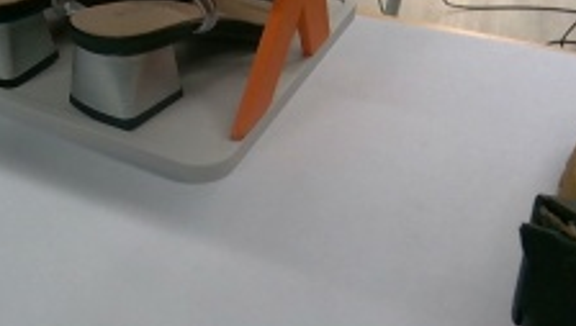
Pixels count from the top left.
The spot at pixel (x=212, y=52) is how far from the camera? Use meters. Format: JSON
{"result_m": 0.376}
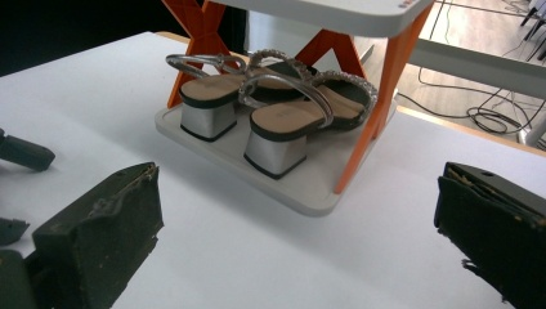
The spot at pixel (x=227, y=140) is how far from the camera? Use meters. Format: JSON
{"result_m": 0.320}
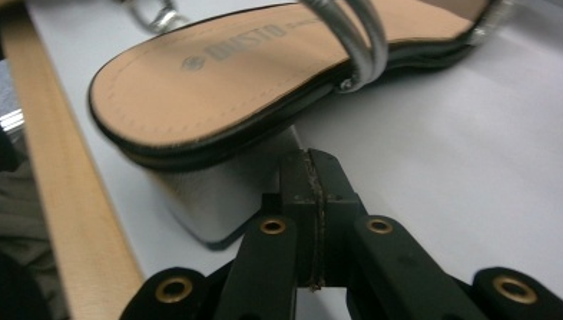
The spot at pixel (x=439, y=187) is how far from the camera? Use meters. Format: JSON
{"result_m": 0.121}
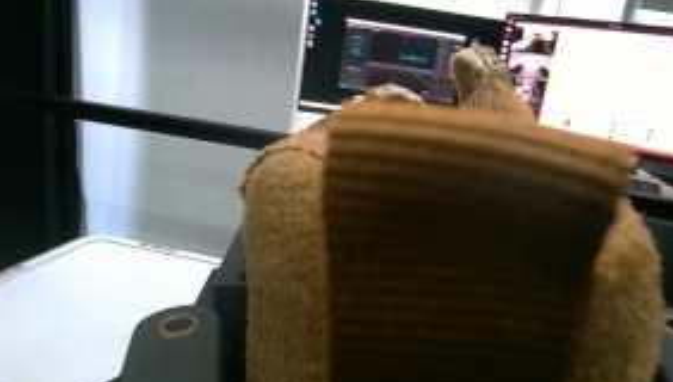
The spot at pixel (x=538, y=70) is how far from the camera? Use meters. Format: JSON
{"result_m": 1.551}
